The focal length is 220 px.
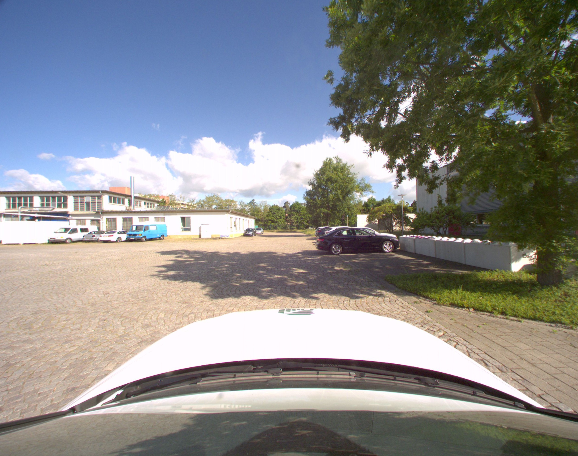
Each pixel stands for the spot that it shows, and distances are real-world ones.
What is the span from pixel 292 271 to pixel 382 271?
10.1 feet

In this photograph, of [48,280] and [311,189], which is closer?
[48,280]

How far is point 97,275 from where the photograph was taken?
328 inches

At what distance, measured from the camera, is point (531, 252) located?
457cm

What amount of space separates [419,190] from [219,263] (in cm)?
2879

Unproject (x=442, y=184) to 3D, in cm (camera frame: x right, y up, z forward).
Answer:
(466, 131, 674)

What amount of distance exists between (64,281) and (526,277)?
43.1 feet

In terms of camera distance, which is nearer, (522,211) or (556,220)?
(556,220)

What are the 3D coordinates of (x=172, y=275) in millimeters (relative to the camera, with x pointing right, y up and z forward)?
(-4461, -1776, 8036)

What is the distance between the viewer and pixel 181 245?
858 inches

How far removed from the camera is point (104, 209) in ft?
107

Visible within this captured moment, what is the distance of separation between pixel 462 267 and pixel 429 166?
370 cm

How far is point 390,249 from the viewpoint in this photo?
1181 centimetres

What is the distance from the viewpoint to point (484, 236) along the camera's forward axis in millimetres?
4883

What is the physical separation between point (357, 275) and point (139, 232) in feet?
91.0

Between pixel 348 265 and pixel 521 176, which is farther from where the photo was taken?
pixel 348 265

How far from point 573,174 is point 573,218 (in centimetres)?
208

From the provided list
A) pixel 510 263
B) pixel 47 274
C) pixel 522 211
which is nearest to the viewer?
pixel 522 211

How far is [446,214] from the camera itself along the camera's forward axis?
1755 cm

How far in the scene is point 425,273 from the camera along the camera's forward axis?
605cm

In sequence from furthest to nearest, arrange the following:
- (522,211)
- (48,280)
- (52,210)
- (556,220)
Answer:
(52,210)
(48,280)
(522,211)
(556,220)

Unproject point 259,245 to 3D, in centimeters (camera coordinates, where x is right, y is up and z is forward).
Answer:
(-334, -177, 2122)

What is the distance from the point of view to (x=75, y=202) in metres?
32.7
